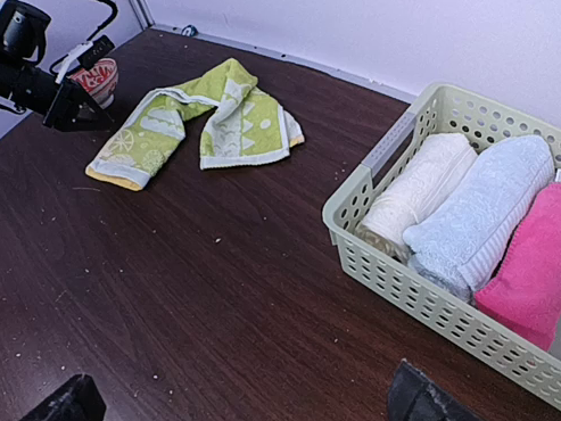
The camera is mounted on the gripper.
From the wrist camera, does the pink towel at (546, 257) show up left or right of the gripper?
Right.

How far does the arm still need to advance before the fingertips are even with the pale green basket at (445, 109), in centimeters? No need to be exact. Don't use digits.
Thirty centimetres.

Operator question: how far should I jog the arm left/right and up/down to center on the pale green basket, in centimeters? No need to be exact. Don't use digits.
Right: twenty-one centimetres, up: two centimetres.

